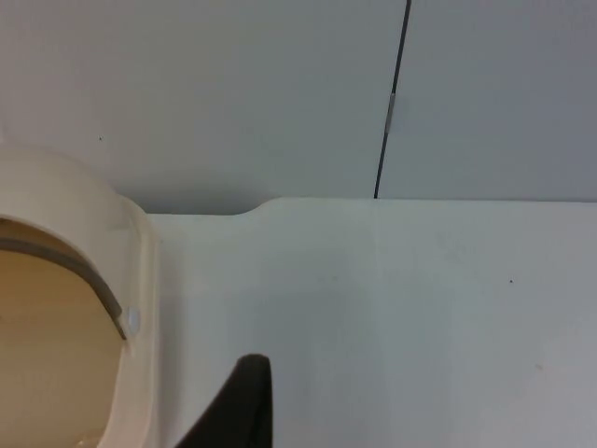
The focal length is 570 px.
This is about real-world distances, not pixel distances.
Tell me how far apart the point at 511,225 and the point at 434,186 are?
95 mm

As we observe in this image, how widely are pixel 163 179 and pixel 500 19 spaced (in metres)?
0.372

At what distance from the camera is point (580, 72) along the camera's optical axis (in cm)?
51.2

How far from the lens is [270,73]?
0.516 meters

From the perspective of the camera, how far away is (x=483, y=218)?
0.640m

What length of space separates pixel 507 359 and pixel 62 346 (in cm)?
40.6

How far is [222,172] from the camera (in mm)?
622

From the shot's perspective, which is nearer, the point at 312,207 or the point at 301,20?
the point at 301,20

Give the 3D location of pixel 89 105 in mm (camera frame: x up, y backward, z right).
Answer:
(130, -551, -200)

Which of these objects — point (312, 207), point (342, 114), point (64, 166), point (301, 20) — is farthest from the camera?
point (312, 207)

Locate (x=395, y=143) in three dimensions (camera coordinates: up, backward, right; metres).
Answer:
(0.099, -0.583, 0.100)

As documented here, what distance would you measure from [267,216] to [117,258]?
292 mm

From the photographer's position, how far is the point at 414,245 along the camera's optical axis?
61.3 cm

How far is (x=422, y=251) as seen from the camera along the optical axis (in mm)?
608

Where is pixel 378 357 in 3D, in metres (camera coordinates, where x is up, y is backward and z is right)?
(-0.108, -0.525, 0.075)

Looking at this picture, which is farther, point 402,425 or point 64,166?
point 402,425

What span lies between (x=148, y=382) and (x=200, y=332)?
17.9 cm

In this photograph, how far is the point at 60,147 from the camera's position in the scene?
597 millimetres

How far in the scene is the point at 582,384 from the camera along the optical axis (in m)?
0.510

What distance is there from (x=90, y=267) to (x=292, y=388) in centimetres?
24.5

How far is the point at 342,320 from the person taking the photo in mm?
550

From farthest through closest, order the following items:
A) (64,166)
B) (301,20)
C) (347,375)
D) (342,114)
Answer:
(342,114) → (347,375) → (301,20) → (64,166)
